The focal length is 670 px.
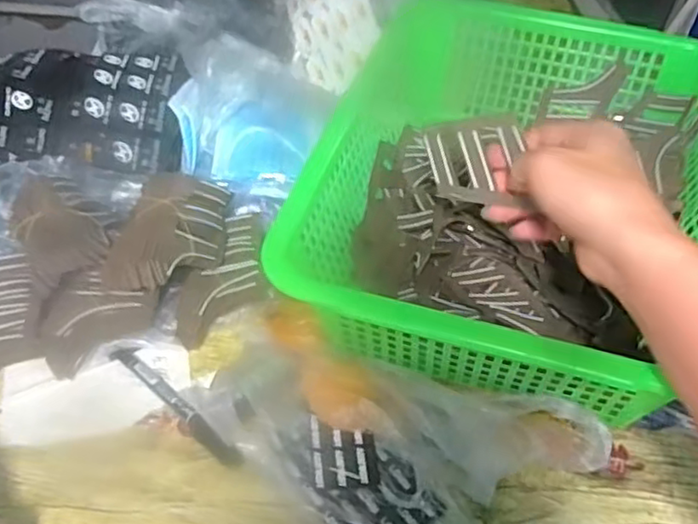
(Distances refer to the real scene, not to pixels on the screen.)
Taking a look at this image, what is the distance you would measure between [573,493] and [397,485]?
12.2 centimetres

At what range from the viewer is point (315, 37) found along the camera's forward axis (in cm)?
71.5

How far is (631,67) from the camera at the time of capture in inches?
23.07

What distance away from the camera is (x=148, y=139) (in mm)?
564

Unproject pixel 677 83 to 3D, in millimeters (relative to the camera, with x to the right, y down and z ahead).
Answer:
(279, -152, 571)

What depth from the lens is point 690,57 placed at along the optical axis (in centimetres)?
55.5

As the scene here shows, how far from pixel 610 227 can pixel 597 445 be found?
0.15 meters

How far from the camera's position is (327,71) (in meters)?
0.71

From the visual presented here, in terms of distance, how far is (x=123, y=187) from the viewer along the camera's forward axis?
0.53 metres

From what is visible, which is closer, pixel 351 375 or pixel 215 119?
pixel 351 375

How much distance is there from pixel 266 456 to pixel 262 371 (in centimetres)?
5.8

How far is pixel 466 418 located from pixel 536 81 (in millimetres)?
337

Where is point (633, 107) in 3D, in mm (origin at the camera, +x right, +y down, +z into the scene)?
(254, -138, 601)

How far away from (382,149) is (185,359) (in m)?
0.23

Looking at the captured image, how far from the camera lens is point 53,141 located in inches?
21.44

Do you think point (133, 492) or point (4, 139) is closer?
point (133, 492)

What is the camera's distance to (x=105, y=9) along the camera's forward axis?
0.74 m

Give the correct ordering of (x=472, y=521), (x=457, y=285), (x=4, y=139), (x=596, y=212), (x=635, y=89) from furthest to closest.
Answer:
(x=635, y=89) → (x=4, y=139) → (x=457, y=285) → (x=472, y=521) → (x=596, y=212)

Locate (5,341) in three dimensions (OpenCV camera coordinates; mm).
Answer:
(-231, 53, 450)

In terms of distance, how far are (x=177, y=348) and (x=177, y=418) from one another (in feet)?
0.19

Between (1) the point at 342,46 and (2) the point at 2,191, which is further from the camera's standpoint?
(1) the point at 342,46

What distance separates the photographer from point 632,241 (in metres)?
0.32

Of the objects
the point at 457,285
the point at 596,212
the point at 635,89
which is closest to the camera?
the point at 596,212
